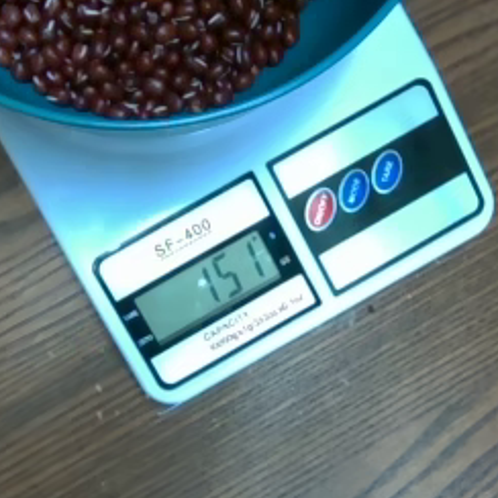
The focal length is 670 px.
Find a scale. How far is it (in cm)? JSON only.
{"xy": [235, 225], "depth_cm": 24.2}
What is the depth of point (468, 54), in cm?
26.4
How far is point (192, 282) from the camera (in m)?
0.243
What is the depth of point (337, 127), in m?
0.241
